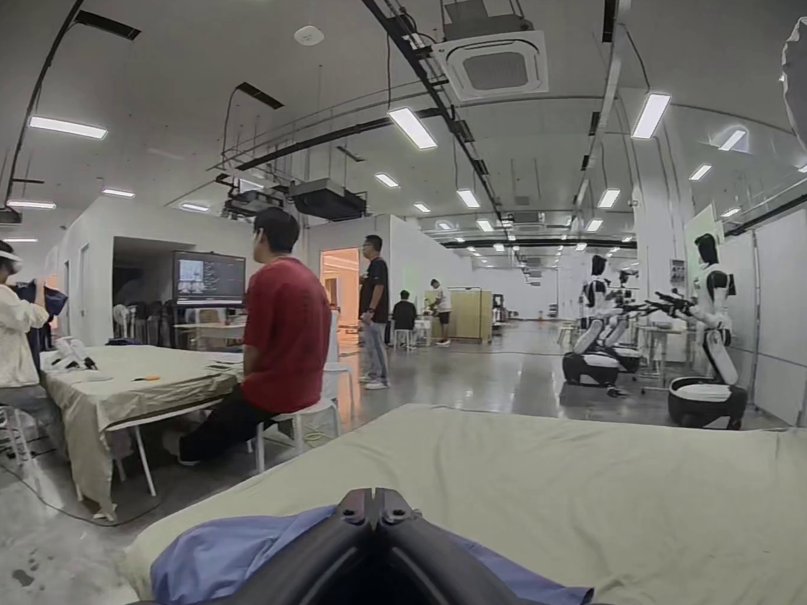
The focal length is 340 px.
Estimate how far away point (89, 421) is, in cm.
94.2
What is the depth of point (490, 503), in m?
0.608
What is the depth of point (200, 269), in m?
4.787
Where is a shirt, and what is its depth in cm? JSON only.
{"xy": [288, 312], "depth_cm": 123.6}
